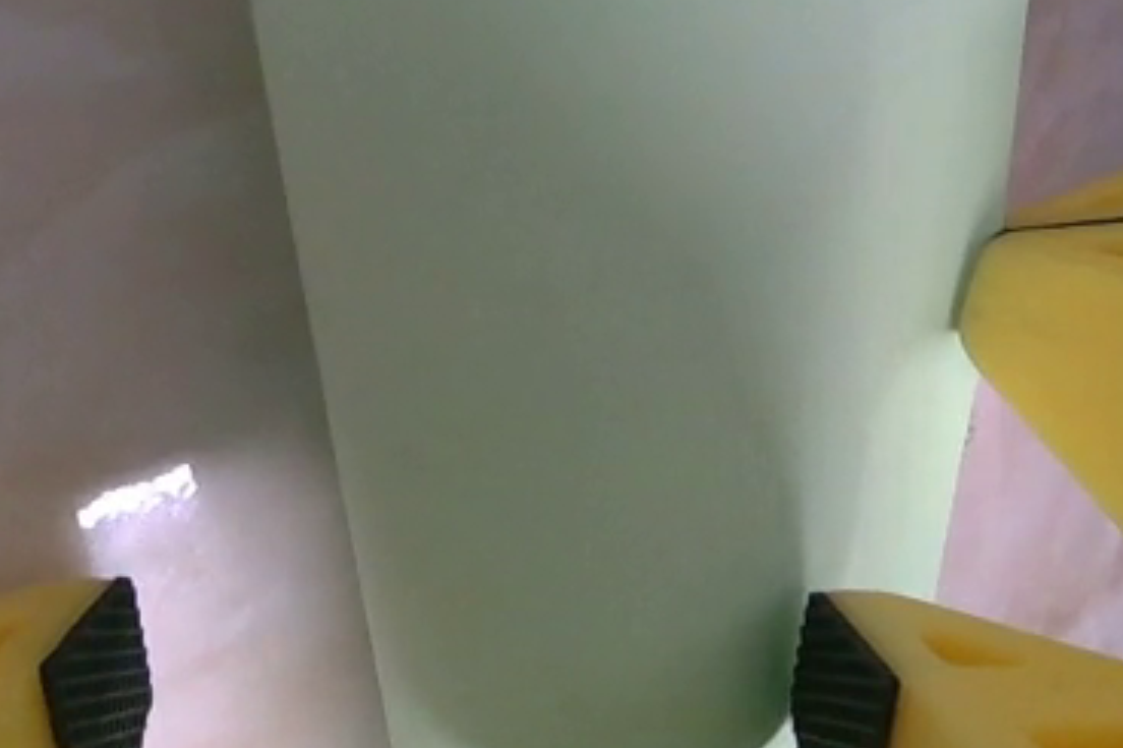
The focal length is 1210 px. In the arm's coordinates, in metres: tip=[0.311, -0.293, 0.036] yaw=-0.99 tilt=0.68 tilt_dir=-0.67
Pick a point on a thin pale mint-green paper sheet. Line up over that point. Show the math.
Thin pale mint-green paper sheet: pixel (682, 377)
Going straight down, the gripper lands at: (450, 626)
Gap right in the picture: about 0.012 m
Gap up in the picture: about 0.022 m
Picture right, in the arm's axes = (cos(yaw), sin(yaw)) = (cos(-0.99), sin(-0.99)) = (0.549, -0.836)
Picture up, in the arm's axes = (-sin(yaw), cos(yaw)) = (0.836, 0.549)
Move = gap right * picture right + gap up * picture up = 0.012 * (0.549, -0.836) + 0.022 * (0.836, 0.549) = (0.025, 0.002) m
Target = tip + move = (0.311, -0.293) + (0.025, 0.002) = (0.336, -0.291) m
Distance to move = sqrt(0.025^2 + 0.002^2) = 0.025 m
Lined up before the move (within 0.02 m)? 0.025 >= 0.02, so no
